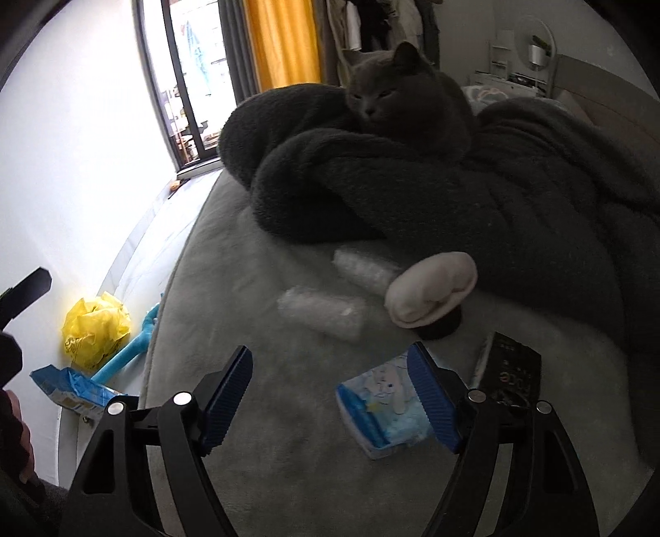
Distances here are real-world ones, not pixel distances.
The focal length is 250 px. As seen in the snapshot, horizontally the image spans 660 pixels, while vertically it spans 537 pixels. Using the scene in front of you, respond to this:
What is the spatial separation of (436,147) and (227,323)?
282 millimetres

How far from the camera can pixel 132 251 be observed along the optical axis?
1.167 metres

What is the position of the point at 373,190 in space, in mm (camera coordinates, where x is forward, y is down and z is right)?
(203, -74, 38)

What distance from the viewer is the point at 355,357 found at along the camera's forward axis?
183mm

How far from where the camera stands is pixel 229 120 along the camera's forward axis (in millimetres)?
277

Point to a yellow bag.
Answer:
[97,326]

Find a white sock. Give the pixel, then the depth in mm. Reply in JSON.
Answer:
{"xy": [433, 293], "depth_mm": 166}

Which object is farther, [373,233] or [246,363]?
[373,233]

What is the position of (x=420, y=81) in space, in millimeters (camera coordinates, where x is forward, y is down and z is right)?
(184, -196, 92)

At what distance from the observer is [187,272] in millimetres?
282

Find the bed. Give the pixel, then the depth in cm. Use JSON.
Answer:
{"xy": [289, 475], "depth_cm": 11.9}

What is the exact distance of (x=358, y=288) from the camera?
23.5cm

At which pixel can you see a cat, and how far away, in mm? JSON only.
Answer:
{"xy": [408, 103], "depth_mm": 200}

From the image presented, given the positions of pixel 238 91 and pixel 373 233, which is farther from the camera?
pixel 238 91

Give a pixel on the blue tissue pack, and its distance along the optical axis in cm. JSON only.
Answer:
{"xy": [382, 407], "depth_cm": 13.5}

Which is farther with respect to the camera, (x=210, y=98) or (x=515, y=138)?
(x=210, y=98)

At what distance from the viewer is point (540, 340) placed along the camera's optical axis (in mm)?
166

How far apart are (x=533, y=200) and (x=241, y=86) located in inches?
72.20

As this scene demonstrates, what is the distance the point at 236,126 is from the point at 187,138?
7.182 feet

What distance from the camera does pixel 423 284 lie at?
0.541 ft

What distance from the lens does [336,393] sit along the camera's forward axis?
153 mm

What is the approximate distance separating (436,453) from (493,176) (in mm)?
264

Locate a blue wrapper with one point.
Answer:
(70, 390)
